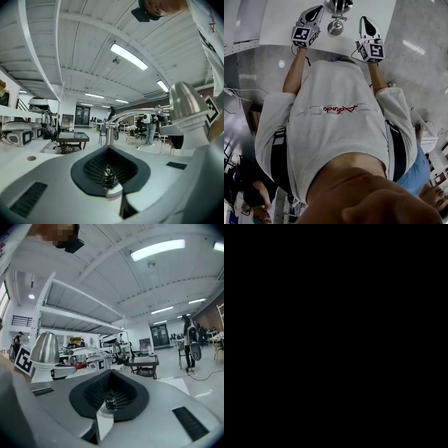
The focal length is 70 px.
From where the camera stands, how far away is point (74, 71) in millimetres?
2103

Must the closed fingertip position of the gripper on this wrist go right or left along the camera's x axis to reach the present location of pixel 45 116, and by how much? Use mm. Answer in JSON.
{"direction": "left", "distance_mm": 855}

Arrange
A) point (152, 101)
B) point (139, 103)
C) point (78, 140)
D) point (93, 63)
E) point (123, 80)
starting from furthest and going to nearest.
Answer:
1. point (139, 103)
2. point (152, 101)
3. point (123, 80)
4. point (93, 63)
5. point (78, 140)

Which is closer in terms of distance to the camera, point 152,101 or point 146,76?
point 146,76

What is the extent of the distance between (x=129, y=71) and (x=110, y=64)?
2.645ft

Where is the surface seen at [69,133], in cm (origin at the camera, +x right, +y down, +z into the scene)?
(-101.1, 53.4, 137.1)

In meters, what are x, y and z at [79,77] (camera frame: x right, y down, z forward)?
(-1.449, -1.583, 2.554)

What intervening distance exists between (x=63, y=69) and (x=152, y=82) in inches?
155.94

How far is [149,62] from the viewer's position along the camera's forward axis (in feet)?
4.939

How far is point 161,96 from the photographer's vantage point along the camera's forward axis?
3.747 metres

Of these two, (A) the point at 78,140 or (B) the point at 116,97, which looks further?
(B) the point at 116,97

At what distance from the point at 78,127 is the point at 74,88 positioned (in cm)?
284.2

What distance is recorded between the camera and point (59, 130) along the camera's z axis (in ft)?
4.578

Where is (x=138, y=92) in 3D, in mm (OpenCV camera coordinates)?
(1693, -1228, 3994)

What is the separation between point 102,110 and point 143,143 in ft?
11.653

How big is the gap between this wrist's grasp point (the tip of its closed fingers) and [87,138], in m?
1.243

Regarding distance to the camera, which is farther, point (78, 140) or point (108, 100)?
point (108, 100)

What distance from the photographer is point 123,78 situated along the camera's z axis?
9.171ft

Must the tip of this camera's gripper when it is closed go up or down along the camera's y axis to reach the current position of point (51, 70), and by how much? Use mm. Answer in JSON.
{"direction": "up", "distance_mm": 814}

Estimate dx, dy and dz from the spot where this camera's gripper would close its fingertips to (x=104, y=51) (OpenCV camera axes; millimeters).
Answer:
(-165, -1745, 1346)

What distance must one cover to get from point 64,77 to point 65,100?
2315 millimetres

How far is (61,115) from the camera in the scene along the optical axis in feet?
13.252

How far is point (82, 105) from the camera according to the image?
4717 millimetres

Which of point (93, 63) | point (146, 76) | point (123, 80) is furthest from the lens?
point (123, 80)

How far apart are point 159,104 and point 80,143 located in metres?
4.870

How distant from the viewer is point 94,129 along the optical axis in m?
5.072

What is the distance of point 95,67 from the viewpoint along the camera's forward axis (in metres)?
2.085
